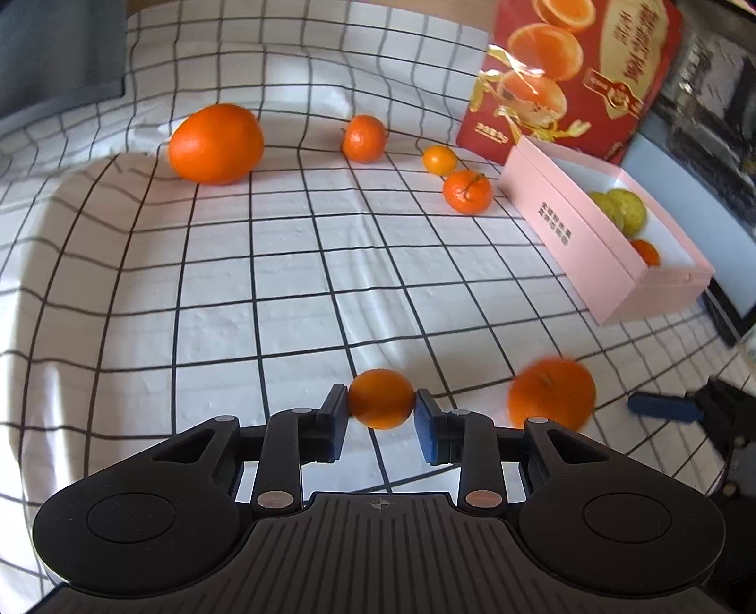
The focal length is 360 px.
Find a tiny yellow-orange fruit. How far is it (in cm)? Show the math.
Location: (440, 159)
Edges: (422, 154), (457, 166)
Span in the image = sqrt((457 - 422)^2 + (166 - 154)^2) = 37 px
Actual span ≈ 3.6 cm
Distance from the camera = focal length * actual span / span in the image = 360 * 3.6 / 37 = 35.0 cm
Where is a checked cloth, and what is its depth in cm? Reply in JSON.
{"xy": [293, 265], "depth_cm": 22.6}
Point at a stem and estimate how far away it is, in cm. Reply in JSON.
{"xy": [466, 191], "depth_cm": 28.7}
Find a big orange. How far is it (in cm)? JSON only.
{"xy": [216, 143], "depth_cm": 22.6}
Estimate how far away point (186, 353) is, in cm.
17.0
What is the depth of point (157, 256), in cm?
20.7
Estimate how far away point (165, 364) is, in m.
0.163
